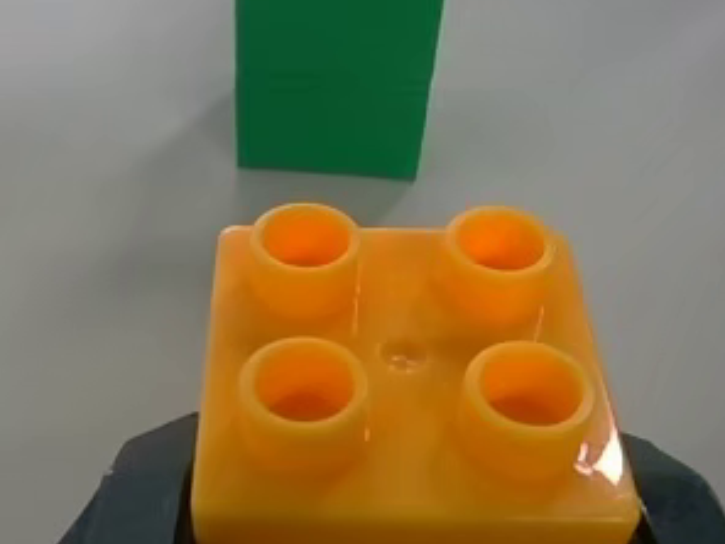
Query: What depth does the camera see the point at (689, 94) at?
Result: 19.4 cm
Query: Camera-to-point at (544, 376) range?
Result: 7.5 cm
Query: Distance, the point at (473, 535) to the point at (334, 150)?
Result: 11.2 cm
